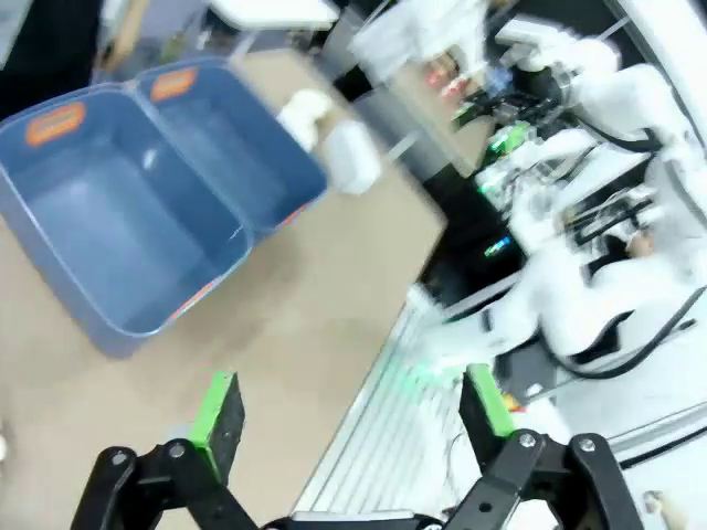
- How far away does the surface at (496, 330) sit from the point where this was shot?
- That's 0.796 metres.
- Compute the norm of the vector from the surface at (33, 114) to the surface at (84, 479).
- Straight line: 0.373 metres.
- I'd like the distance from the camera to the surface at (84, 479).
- Roughly 0.276 metres.
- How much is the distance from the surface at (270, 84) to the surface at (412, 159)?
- 1.560 metres
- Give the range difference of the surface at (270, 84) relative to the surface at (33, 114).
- 0.466 metres farther.
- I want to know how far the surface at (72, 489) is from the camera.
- Depth: 0.262 metres.
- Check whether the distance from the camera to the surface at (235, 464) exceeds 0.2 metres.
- yep
